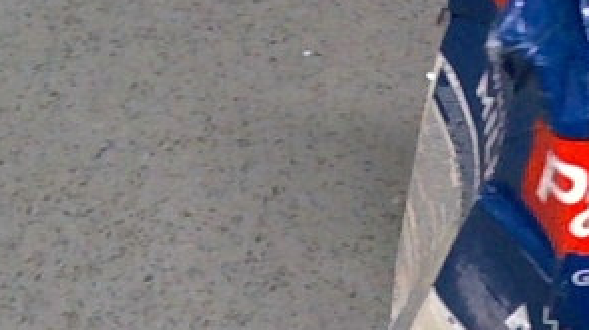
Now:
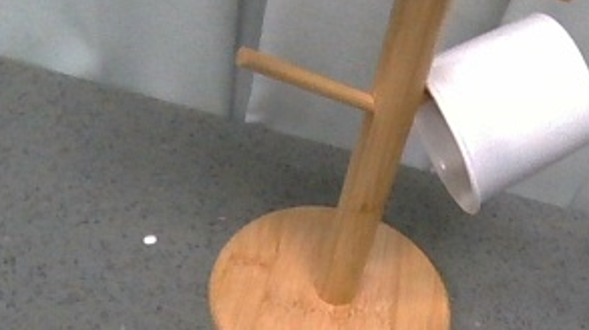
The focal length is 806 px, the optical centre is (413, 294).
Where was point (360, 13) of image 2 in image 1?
out of view
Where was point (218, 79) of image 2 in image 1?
out of view
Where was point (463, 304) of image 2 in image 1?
out of view
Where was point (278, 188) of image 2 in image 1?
out of view
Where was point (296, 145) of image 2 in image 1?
out of view
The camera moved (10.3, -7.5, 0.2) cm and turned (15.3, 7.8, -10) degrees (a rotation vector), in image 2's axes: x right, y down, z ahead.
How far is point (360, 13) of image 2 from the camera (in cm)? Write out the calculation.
Same point in image 1: out of view, so can't triangulate
Depth ~ 44.1 cm
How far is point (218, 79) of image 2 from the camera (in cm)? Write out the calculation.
Same point in image 1: out of view, so can't triangulate
Depth ~ 49.8 cm
